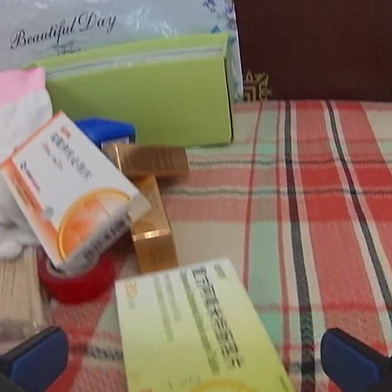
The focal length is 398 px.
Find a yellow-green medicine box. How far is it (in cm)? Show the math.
Pixel: (208, 357)
Edges: (125, 374), (275, 348)
Apparent span = sqrt((275 - 125)^2 + (374 - 348)^2) = 152 px
Physical span ≈ 6.6 cm
Depth = focal length * physical span / apparent span = 398 * 6.6 / 152 = 17.3 cm
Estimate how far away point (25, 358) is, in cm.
10.0
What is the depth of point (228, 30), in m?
0.455
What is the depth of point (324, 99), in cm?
48.6
